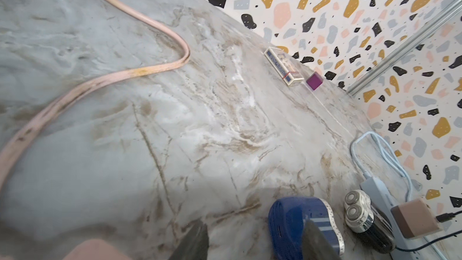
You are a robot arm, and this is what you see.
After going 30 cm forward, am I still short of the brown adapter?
nope
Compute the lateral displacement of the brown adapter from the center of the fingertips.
right 22.4 cm
